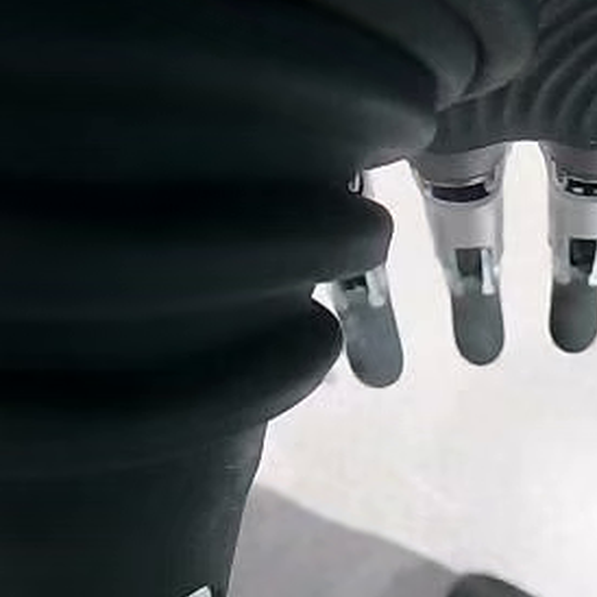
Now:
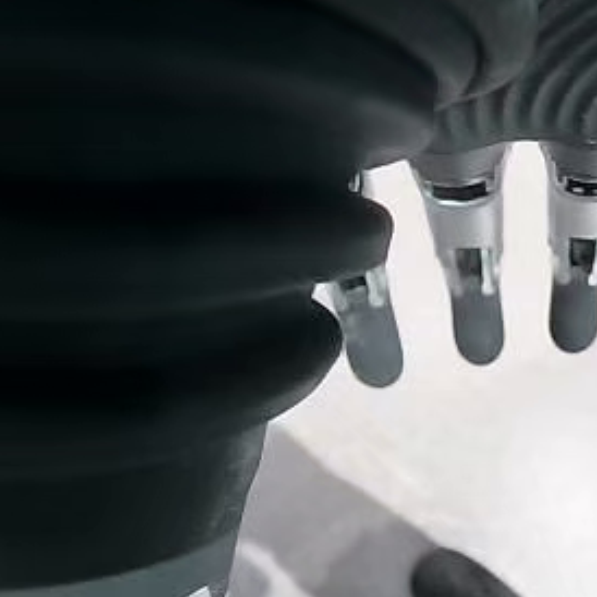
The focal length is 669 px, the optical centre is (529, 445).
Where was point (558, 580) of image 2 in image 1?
[595, 589]
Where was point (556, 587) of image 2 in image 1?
[593, 596]
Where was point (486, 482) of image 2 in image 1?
[508, 501]
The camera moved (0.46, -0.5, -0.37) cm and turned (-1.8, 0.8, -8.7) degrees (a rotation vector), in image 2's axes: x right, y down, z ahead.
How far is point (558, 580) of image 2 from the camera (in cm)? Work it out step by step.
In image 1: (595, 589)
Lens distortion: small
Without the rotation = (595, 589) rotated by (1.8, -0.8, 8.7) degrees = (564, 575)
Shift in x = 564 − 558 = 6 px, too small to triangulate
Depth by eye ≈ 52.7 cm
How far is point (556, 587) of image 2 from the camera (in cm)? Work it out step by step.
In image 1: (593, 596)
Lens distortion: small
Without the rotation = (593, 596) rotated by (1.8, -0.8, 8.7) degrees = (561, 581)
Shift in y = 581 − 587 = -6 px, too small to triangulate
Depth by eye ≈ 52.7 cm
